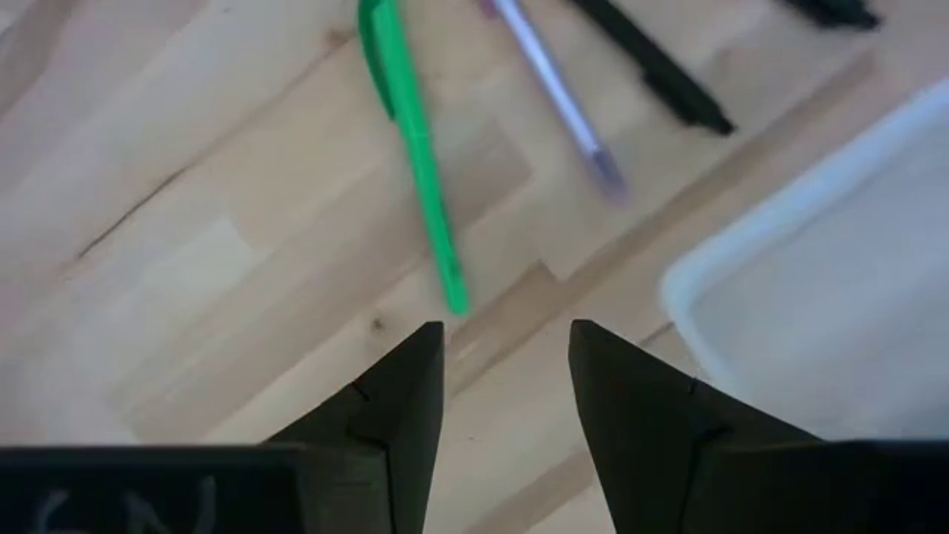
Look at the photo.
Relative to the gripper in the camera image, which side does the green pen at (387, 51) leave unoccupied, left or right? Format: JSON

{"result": "right"}

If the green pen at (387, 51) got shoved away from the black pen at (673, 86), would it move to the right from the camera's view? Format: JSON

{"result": "no"}

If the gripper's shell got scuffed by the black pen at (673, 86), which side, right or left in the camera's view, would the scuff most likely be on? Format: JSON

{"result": "right"}

